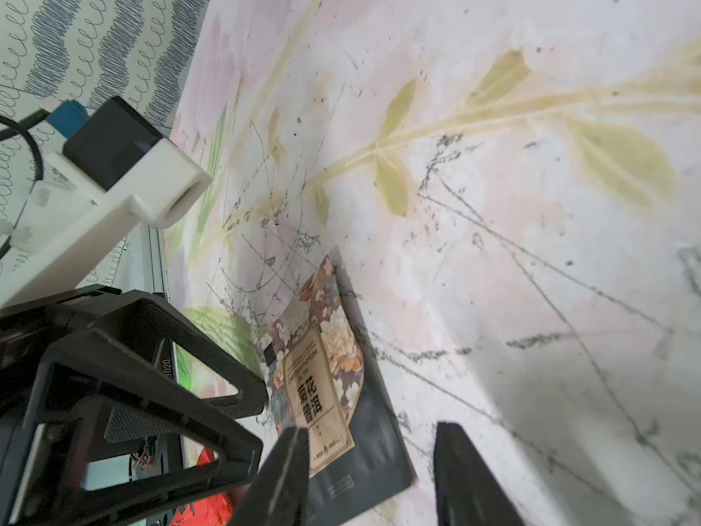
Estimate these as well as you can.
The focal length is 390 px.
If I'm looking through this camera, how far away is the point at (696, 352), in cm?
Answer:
7.7cm
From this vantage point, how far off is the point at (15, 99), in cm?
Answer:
41.8cm
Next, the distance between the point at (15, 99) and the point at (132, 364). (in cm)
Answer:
44.1cm
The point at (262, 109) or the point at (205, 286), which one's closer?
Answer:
the point at (262, 109)
